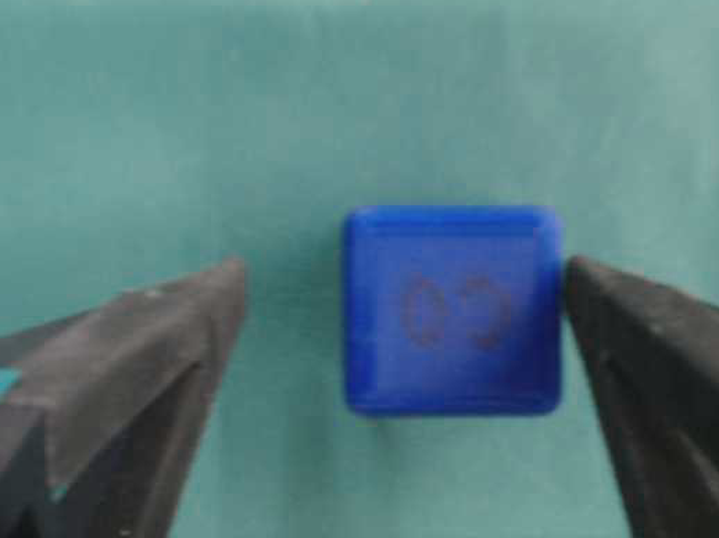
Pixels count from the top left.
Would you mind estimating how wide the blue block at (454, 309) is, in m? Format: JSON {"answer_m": 0.038}
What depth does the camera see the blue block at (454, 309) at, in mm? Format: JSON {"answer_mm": 153}
